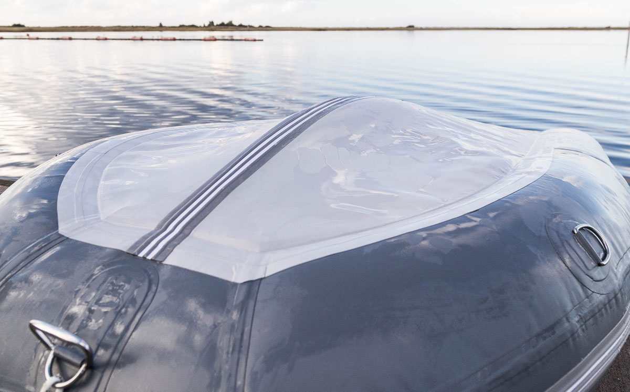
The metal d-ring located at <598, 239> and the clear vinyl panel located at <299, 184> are 0.41 metres apart.
